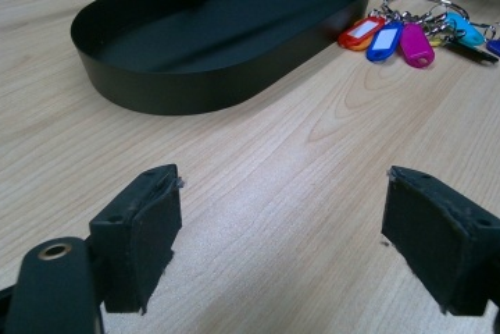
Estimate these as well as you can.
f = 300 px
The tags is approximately 2.5 cm in width.
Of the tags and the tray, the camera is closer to the tray.
